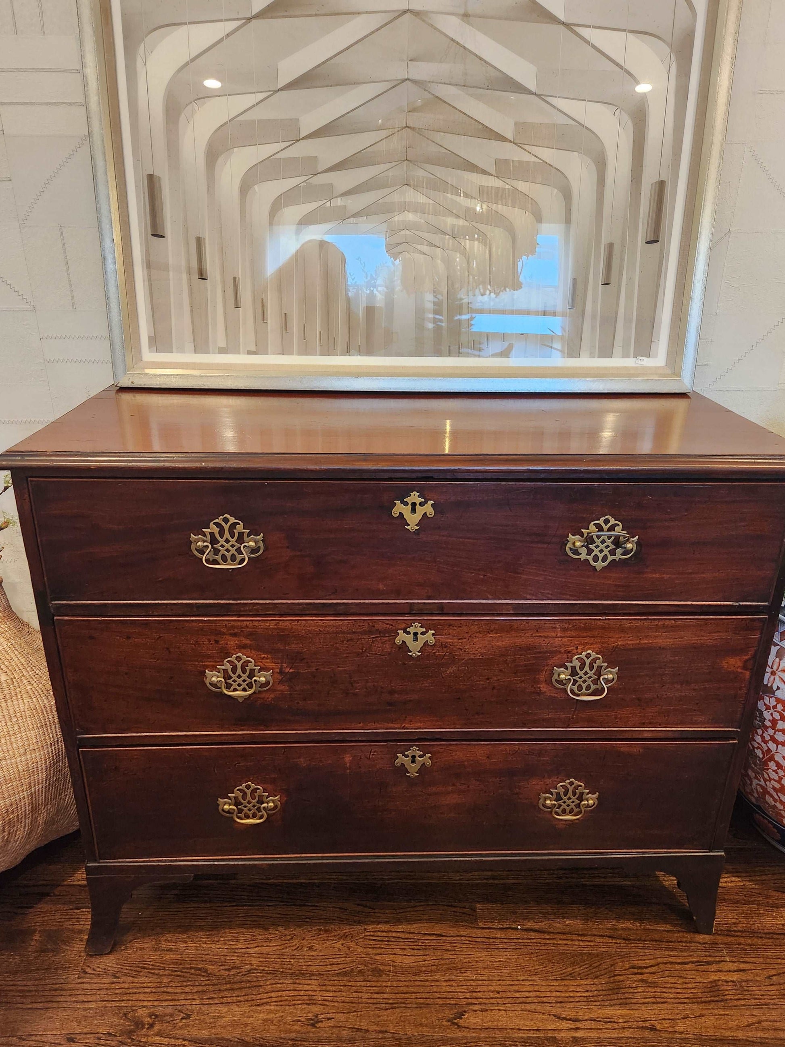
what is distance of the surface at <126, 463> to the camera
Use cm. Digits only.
91.7
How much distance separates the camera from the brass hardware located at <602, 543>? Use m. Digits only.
0.983
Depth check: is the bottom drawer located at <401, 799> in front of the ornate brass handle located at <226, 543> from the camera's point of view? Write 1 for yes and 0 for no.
0
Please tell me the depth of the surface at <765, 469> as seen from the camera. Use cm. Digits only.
94.5
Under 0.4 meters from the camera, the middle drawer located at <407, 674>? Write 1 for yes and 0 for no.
0
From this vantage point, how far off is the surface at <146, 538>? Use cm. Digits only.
96.0
